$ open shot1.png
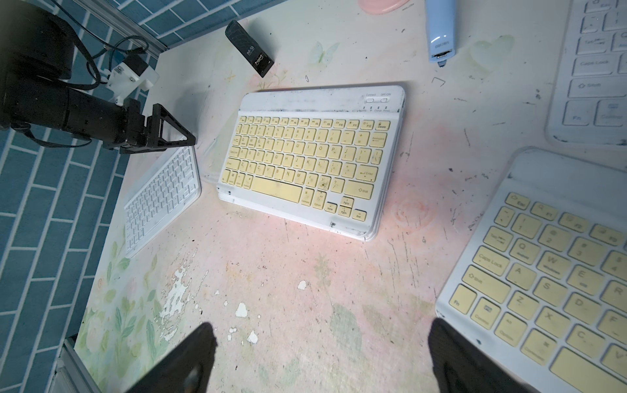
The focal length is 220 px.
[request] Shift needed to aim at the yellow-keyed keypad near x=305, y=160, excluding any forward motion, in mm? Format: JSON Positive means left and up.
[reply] {"left_mm": 15, "up_mm": 12}
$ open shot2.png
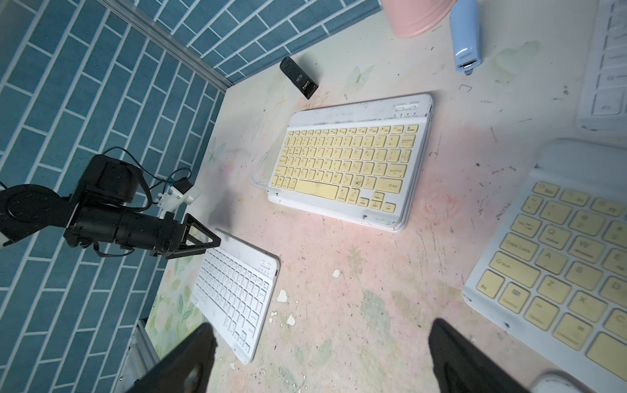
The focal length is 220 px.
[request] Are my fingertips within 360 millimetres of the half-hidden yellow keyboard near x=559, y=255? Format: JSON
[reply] {"answer": true}
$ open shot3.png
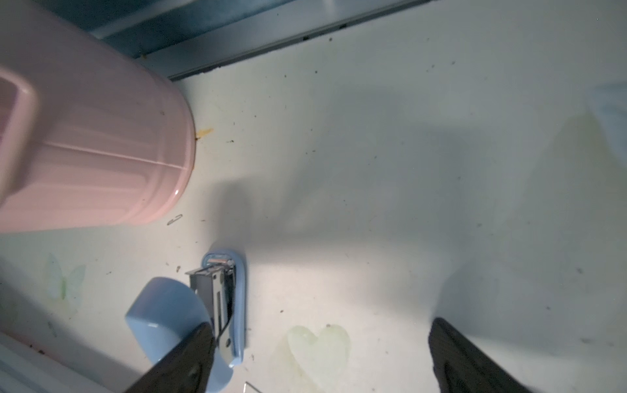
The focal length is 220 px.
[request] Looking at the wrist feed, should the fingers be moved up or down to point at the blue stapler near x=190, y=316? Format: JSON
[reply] {"answer": "up"}
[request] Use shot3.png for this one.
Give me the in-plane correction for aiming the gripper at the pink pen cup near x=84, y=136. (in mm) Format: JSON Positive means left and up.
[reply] {"left_mm": 84, "up_mm": 73}
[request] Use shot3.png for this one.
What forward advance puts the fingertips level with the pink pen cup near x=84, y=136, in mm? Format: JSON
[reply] {"answer_mm": 17}
